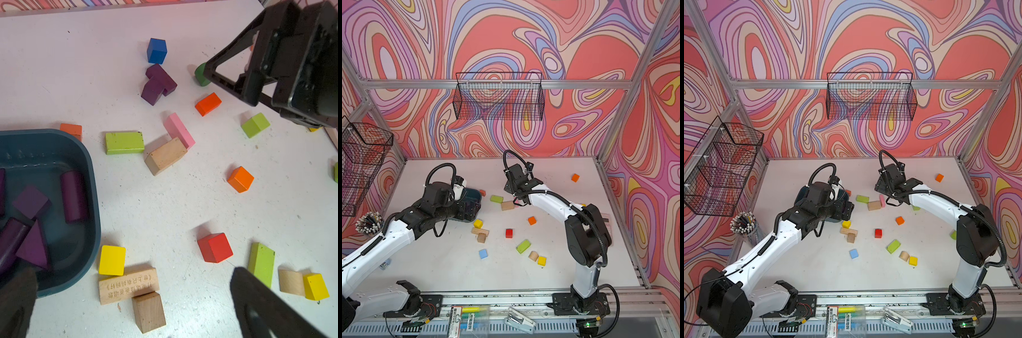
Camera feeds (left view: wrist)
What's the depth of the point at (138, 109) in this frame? 0.356m
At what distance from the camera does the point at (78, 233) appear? 0.248m
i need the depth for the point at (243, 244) 0.342m
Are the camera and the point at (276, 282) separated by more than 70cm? no
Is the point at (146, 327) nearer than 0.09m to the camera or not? no
